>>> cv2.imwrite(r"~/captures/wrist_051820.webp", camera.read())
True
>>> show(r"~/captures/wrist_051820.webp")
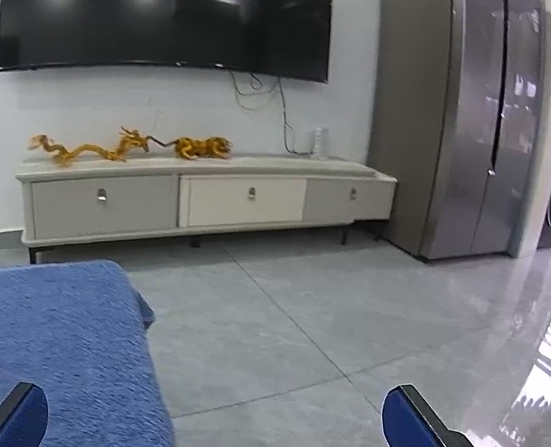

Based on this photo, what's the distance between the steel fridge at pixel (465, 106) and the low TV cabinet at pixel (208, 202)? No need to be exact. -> 4 ft
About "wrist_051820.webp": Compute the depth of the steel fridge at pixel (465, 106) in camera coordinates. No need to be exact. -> 6 ft.
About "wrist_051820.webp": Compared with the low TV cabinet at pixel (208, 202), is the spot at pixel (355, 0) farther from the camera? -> yes
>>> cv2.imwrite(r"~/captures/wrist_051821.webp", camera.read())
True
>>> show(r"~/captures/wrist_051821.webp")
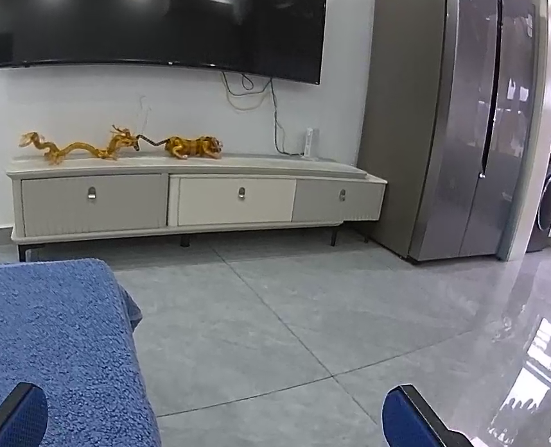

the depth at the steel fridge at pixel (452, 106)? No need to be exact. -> Roughly 6 ft.
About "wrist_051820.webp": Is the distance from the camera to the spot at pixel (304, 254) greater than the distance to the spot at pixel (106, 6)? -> yes
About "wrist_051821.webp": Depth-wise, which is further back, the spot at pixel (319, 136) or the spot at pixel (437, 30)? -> The spot at pixel (319, 136) lies farther out.
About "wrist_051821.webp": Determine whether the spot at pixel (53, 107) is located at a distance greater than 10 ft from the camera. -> no
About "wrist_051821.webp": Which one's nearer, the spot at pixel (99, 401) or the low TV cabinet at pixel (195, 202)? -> Closer: the spot at pixel (99, 401)
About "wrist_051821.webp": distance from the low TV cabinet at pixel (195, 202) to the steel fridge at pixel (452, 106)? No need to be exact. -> roughly 4 ft
